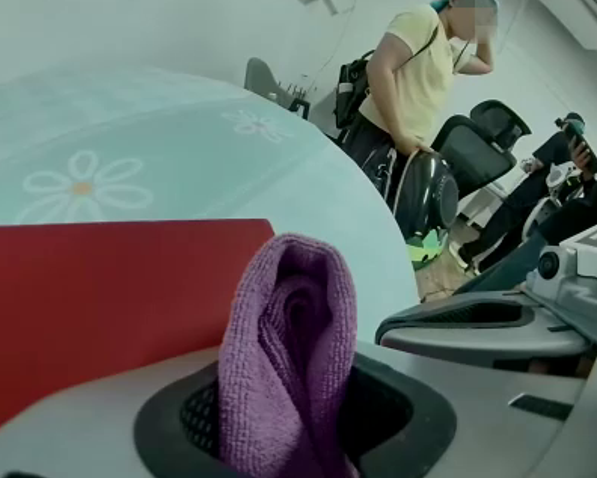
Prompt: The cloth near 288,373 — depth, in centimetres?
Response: 8.3 cm.

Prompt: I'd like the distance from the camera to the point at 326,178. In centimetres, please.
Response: 38.9 cm.

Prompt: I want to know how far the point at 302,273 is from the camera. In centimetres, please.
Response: 9.4 cm.

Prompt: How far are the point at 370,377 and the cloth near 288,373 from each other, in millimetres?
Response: 32 mm.

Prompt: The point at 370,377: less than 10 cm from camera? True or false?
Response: True.

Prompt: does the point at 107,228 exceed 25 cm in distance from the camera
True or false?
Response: False.

